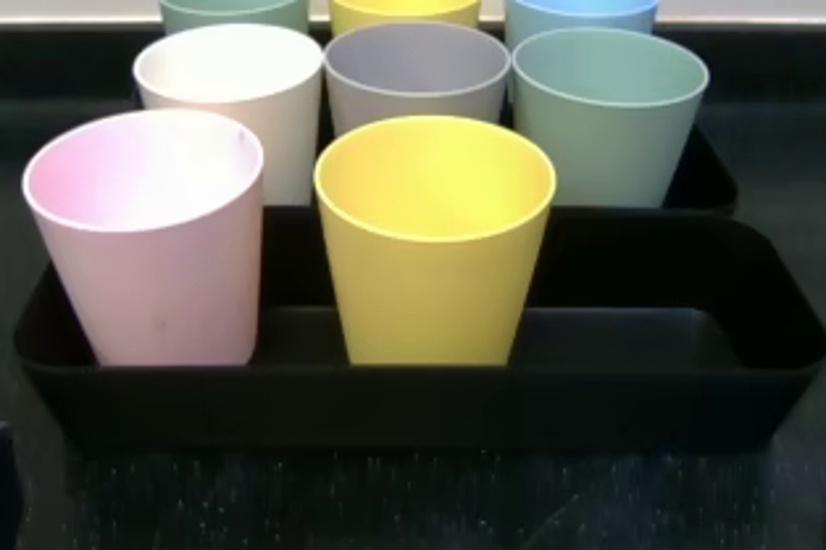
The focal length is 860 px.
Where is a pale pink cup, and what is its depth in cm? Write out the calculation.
Location: (143, 182)
Edges: (143, 111), (143, 364)
Span in pixels = 364 - 111 = 253 px
True span ≈ 8.6 cm
Depth = focal length * true span / span in pixels = 860 * 8.6 / 253 = 29.2 cm
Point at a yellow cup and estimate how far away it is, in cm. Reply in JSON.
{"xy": [435, 182], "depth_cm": 30.9}
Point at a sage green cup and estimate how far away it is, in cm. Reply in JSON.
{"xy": [640, 75], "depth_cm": 37.8}
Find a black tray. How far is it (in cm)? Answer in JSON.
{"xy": [674, 340], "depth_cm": 33.8}
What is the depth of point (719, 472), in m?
0.284
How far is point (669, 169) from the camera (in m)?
0.353
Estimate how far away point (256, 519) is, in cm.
26.9
